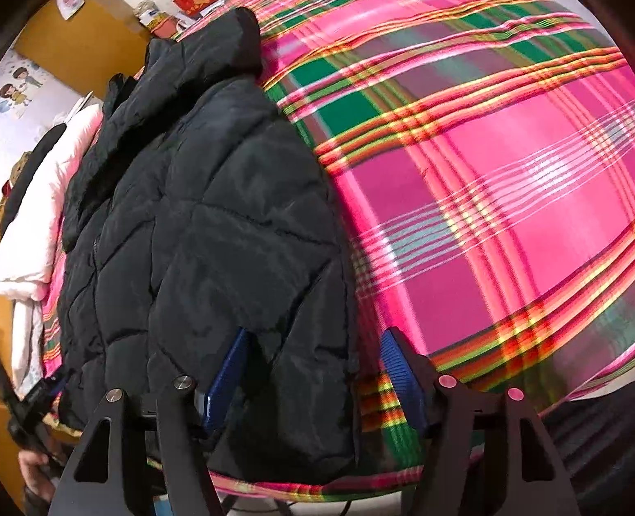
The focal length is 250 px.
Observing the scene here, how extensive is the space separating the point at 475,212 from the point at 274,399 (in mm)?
131

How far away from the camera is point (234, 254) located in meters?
0.12

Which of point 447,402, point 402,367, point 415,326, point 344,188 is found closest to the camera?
point 447,402

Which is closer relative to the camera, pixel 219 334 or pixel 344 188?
pixel 219 334

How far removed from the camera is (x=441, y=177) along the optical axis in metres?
0.12

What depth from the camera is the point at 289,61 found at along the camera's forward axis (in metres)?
0.20

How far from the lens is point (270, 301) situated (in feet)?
0.35

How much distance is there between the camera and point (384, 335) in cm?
10.6

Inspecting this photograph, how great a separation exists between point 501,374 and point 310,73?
0.844ft

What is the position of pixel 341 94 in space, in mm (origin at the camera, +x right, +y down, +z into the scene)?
(18, -123, 160)

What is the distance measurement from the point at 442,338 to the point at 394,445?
6.0cm

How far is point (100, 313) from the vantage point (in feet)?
0.56

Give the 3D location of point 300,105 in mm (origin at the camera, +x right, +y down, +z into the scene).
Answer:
(-13, -121, 172)

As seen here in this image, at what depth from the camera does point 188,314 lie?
121mm

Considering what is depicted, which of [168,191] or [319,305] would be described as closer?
[319,305]

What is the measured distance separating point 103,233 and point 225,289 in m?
0.21

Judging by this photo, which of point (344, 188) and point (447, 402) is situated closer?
point (447, 402)

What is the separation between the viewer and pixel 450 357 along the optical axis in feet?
0.33

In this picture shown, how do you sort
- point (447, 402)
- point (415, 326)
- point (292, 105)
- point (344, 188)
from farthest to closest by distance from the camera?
point (292, 105)
point (344, 188)
point (415, 326)
point (447, 402)

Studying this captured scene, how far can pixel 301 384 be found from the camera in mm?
93

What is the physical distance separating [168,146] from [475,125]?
0.24 m

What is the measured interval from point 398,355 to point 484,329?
48 millimetres

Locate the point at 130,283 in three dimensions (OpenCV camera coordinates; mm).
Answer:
(-141, 18, 151)
